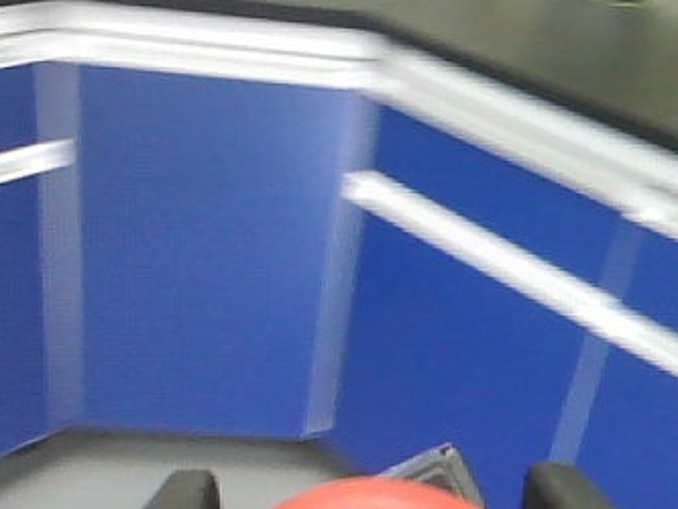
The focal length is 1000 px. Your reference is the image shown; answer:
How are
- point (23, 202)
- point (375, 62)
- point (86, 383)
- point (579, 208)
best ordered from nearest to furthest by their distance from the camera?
point (579, 208)
point (375, 62)
point (23, 202)
point (86, 383)

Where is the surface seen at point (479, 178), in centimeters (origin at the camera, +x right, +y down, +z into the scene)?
(16.3, -8.9, 116.2)

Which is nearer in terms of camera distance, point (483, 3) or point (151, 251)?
point (483, 3)

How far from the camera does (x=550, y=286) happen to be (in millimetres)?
1125

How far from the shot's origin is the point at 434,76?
45.90 inches

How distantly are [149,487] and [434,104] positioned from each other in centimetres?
76.2

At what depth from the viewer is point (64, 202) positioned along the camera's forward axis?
134.3 centimetres

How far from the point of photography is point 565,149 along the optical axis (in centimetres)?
106.7

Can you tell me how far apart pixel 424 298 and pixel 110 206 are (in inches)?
17.10

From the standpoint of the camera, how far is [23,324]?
1.399m

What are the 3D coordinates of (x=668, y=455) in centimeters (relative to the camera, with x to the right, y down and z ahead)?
(35.6, 21.6, 106.9)

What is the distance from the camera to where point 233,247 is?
1.374 meters

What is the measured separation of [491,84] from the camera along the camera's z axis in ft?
3.661

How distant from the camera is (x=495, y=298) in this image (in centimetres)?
118.9

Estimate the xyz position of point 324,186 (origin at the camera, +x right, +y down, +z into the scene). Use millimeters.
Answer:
(-18, -90, 1321)

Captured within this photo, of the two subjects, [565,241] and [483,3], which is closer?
[565,241]

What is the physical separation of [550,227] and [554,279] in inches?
2.45

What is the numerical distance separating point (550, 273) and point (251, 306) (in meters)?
0.472

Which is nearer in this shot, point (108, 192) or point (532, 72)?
point (532, 72)

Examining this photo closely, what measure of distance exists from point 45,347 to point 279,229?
386 mm

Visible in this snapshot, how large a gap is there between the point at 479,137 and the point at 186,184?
407 mm

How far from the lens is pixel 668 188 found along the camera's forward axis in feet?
3.223

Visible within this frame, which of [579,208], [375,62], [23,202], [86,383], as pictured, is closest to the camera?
[579,208]
